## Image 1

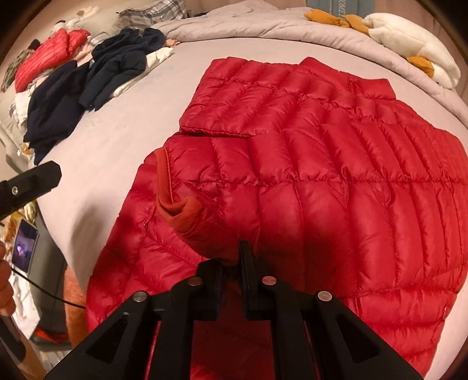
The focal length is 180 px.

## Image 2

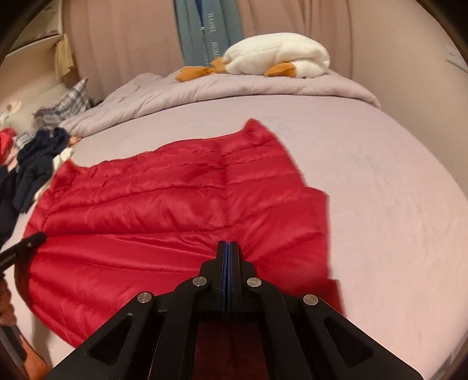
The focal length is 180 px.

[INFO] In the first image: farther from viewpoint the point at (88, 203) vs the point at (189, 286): the point at (88, 203)
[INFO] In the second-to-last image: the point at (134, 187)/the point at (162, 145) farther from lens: the point at (162, 145)
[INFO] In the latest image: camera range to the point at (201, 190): 15.2 cm
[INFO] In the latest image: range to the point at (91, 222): 14.0 cm
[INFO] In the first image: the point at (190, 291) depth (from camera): 6.7 cm
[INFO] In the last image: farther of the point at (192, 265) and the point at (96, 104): the point at (96, 104)
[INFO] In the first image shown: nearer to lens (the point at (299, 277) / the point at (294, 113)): the point at (299, 277)
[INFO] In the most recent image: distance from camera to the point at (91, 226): 14.1 cm
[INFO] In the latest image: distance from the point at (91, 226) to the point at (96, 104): 144.7 cm
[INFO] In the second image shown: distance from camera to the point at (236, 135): 22.3 cm
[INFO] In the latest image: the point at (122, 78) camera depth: 102.6 cm
